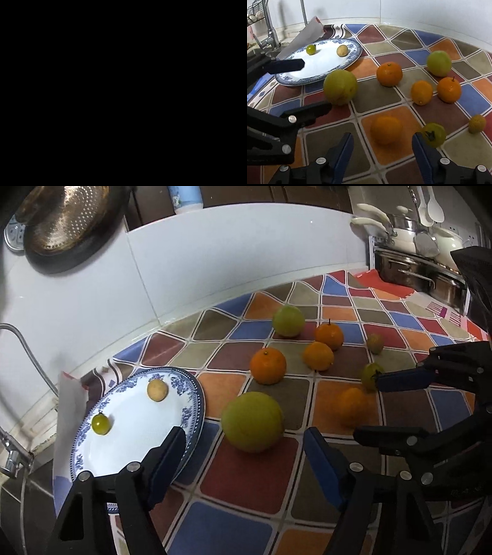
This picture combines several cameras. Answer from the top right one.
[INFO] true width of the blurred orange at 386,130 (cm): 3.7
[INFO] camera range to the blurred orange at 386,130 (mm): 135
